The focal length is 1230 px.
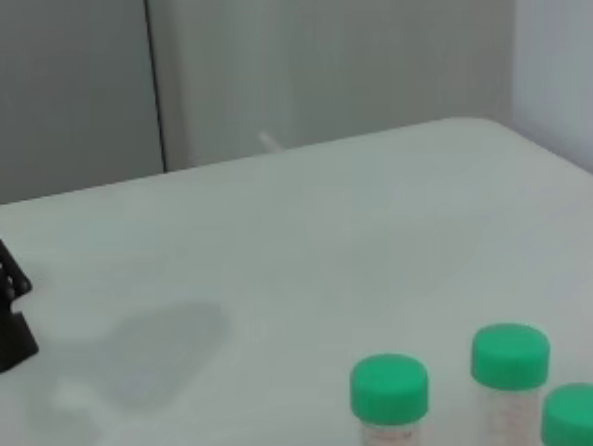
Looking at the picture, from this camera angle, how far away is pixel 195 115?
216.0cm

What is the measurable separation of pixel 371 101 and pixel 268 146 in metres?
0.40

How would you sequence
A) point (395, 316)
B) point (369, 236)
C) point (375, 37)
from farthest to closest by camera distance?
point (375, 37) > point (369, 236) > point (395, 316)

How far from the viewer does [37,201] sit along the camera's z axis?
0.79 meters

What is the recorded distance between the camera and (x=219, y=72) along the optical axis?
198.9 cm

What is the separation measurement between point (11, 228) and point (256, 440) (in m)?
0.28

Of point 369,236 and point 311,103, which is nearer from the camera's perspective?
point 369,236

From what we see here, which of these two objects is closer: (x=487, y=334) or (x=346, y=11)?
(x=487, y=334)

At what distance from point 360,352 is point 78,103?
5.910 ft

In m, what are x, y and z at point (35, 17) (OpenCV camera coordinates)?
(-0.470, -0.370, 2.237)

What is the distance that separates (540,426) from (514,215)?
1.291 feet

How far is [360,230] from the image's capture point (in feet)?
2.40

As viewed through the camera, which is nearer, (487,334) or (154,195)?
(487,334)

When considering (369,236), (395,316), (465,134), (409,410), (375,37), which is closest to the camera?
(409,410)

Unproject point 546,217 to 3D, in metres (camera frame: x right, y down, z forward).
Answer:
(0.147, -0.003, 0.740)

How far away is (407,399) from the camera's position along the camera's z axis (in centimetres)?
33.3

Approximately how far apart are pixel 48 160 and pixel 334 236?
5.585ft

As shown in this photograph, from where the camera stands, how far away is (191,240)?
0.73 m

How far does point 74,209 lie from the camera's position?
0.77 meters

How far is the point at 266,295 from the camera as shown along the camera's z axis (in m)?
0.66

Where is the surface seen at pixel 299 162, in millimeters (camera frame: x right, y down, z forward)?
(2, -41, 836)

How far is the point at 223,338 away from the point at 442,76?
72.6cm

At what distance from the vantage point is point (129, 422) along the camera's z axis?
0.55m
